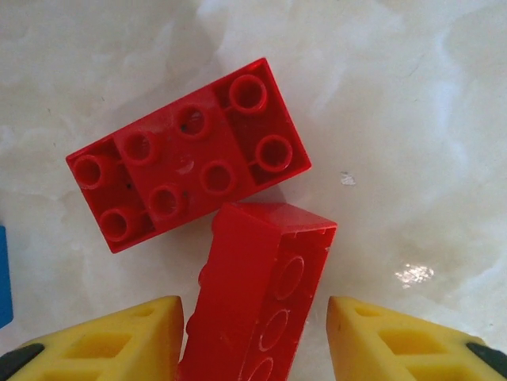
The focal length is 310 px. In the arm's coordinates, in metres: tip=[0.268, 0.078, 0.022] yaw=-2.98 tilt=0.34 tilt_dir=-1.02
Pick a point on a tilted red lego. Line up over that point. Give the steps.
Tilted red lego: pixel (261, 294)
Where the gripper would land: (255, 311)
Offset right in the picture ≈ 0.005 m
Offset up in the picture ≈ 0.015 m
Picture right, in the arm's axes = (cos(yaw), sin(yaw)) = (cos(-2.98), sin(-2.98)) = (-0.987, -0.161)
Picture up, in the arm's axes = (-sin(yaw), cos(yaw)) = (0.161, -0.987)
Move = offset right × picture right + offset up × picture up = 0.005 × (-0.987, -0.161) + 0.015 × (0.161, -0.987) = (-0.003, -0.016) m
New position = tip + move = (0.268, 0.078) + (-0.003, -0.016) = (0.265, 0.062) m
Distance to move = √((-0.003)² + (-0.016)²) = 0.016 m
Already lined up (within 0.02 m)? 0.016 < 0.02, so yes
